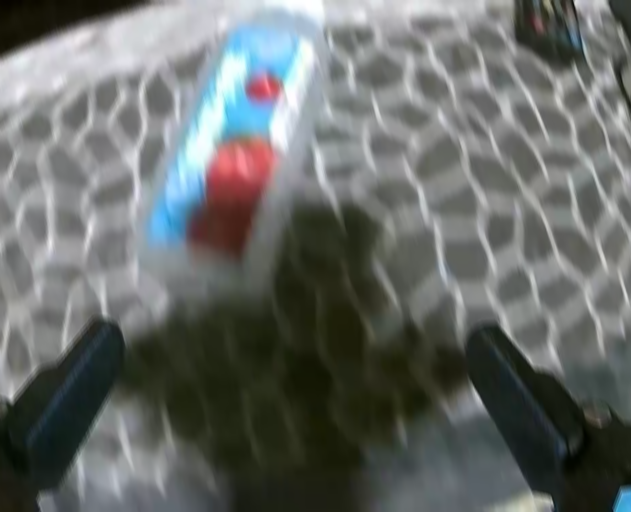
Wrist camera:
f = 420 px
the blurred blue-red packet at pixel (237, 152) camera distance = 17.4cm
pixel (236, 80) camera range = 18.1cm
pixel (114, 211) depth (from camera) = 20.9cm
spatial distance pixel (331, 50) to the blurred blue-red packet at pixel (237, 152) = 11.3cm
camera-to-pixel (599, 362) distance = 20.8cm
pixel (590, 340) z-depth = 21.0cm
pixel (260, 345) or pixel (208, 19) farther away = Pixel (208, 19)
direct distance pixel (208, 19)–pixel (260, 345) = 20.5cm
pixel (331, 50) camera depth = 23.6cm
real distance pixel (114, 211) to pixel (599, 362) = 29.8cm
